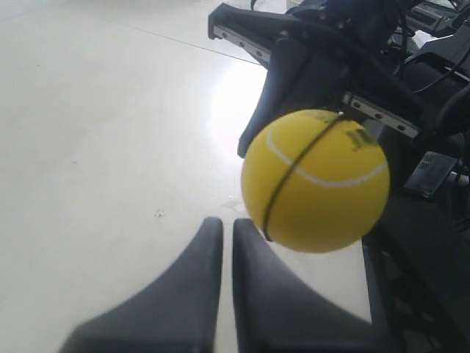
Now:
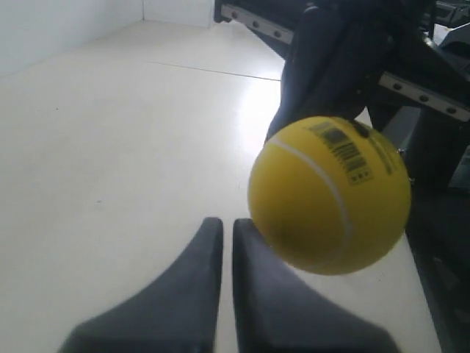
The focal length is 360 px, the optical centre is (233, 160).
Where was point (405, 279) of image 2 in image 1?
[352, 267]
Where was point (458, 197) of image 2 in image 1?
[412, 198]
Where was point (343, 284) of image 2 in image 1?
[296, 267]
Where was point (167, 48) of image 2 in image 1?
[153, 18]
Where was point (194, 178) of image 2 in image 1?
[168, 153]
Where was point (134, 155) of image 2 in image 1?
[109, 123]
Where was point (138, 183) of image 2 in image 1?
[111, 152]
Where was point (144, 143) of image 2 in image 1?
[120, 113]
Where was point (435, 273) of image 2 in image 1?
[380, 264]
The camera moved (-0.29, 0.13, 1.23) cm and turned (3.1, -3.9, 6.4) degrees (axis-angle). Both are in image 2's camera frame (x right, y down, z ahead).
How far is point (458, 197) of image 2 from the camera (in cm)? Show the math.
Same point in image 1: (412, 198)
Lens distortion: small
With the camera's turn undone = (412, 198) rotated by (-3.1, 3.9, -6.4) degrees = (449, 197)
Shift in x = 449 - 458 = -9 px, too small to triangulate
Estimated depth ~ 44.1 cm
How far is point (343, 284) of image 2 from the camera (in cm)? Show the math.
Same point in image 1: (296, 267)
Lens distortion: small
With the camera's turn undone = (296, 267) rotated by (-3.1, 3.9, -6.4) degrees = (336, 281)
Shift in x = 336 - 343 = -7 px, too small to triangulate
Estimated depth ~ 33.6 cm
